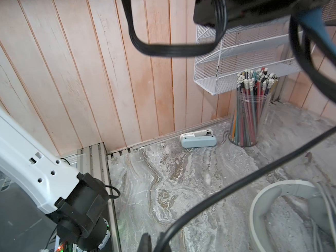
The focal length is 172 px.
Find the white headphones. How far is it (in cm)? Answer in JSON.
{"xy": [257, 233], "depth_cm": 28.7}
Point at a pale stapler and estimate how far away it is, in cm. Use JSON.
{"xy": [197, 137], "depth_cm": 52.1}
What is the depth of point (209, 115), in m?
0.699
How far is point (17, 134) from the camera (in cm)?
23.7
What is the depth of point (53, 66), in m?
0.456
